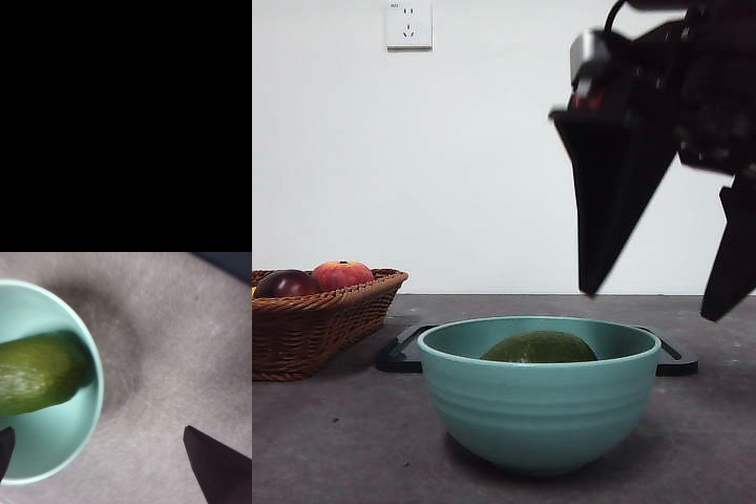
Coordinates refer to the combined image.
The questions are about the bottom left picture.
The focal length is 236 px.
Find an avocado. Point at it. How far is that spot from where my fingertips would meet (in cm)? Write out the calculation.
Where the fingertips would meet: pixel (100, 434), depth ≈ 12.3 cm
Avocado: pixel (29, 380), depth ≈ 14.0 cm
Forward = object depth - fingertip depth = 14.0 - 12.3 = 1.7 cm
Right of the fingertips ≈ -4.2 cm
Down from the fingertips ≈ -2.7 cm
Distance = √(forward² + right² + down²) = √(1.7² + (-4.2)² + (-2.7)²) = 5.3 cm
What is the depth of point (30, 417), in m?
0.185
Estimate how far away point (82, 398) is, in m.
0.182
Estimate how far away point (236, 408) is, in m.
0.169
